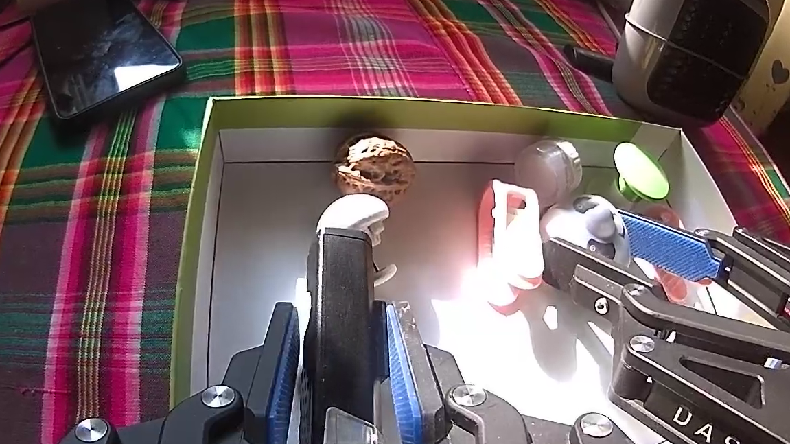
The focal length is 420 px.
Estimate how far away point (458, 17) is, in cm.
28.3
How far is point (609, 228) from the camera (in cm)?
14.4
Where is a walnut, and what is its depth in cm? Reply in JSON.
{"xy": [375, 170], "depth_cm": 14.8}
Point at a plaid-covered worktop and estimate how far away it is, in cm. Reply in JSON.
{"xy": [341, 28], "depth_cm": 24.5}
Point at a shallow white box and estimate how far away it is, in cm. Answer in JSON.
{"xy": [197, 235], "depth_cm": 12.3}
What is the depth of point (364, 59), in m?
0.23
